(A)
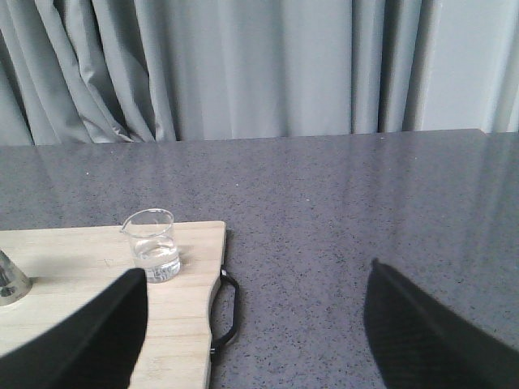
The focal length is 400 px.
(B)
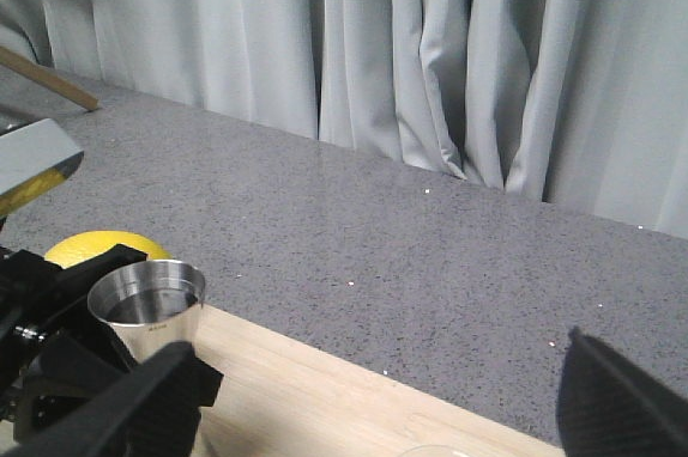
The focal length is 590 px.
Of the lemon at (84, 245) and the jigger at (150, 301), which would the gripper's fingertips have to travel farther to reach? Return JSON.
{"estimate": "lemon"}
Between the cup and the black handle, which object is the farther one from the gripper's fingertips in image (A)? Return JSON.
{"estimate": "cup"}
